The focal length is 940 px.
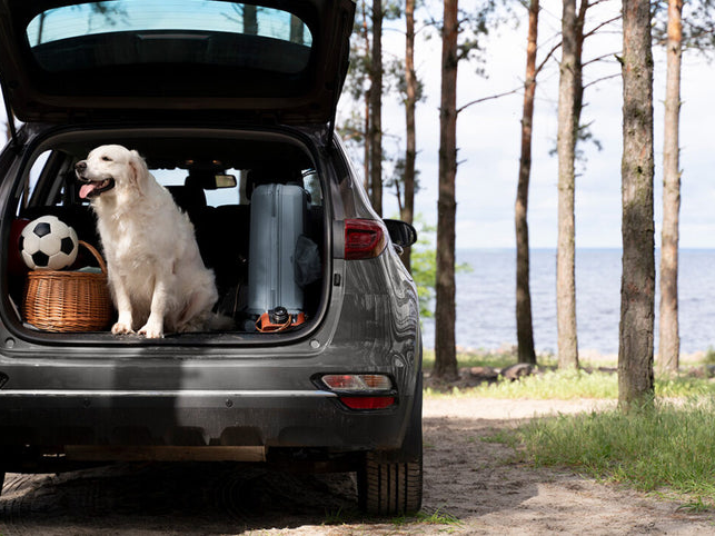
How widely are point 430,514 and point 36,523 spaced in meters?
2.01

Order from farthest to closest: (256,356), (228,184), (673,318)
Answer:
(673,318) > (228,184) > (256,356)

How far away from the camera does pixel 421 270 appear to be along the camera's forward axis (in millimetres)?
36501

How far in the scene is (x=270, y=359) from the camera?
13.2ft

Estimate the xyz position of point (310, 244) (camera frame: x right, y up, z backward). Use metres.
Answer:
(-0.26, 0.13, -5.11)

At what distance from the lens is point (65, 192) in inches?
245

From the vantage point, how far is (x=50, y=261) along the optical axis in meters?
4.81

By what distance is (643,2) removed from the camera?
28.6ft

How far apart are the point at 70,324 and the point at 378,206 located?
13376 mm

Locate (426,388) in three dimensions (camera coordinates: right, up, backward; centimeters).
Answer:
(112, -197, -1541)

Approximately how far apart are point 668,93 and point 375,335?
14650 millimetres

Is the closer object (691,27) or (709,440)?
(709,440)

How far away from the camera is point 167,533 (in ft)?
14.6

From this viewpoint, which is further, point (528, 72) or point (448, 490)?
point (528, 72)

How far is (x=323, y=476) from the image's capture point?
6.21 metres

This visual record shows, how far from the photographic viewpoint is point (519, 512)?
203 inches

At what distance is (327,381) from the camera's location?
4037 millimetres

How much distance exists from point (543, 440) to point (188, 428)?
3.88 meters

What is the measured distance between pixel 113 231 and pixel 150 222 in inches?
8.7

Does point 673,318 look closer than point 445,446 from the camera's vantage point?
No

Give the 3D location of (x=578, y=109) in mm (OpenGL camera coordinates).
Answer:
(4677, 3355, -20116)

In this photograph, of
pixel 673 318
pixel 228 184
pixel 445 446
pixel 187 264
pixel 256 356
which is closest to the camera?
pixel 256 356

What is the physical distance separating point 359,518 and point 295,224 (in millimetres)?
1622
